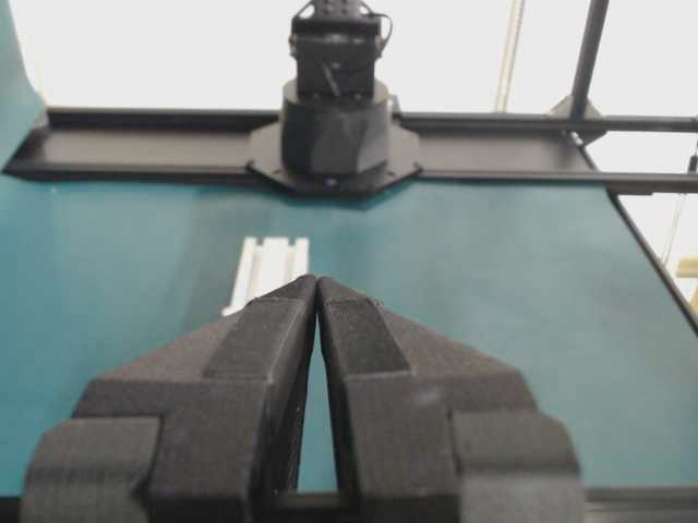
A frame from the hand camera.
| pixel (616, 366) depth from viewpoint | 53.9 cm. |
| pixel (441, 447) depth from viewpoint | 8.7 cm. |
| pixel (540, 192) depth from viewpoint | 79.6 cm. |
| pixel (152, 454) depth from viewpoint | 8.0 cm. |
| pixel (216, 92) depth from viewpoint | 119.4 cm. |
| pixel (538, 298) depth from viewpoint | 61.8 cm. |
